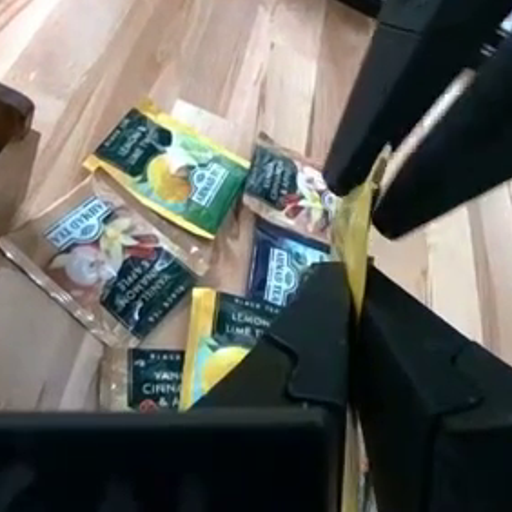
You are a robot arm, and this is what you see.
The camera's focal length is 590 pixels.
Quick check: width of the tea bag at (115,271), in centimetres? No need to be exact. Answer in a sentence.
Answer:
A gripper closing on the tea bag at (115,271) needs an opening of about 7 centimetres.
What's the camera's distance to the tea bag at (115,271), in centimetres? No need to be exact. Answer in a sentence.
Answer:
Along the camera's viewing axis, the tea bag at (115,271) is 27 centimetres out.
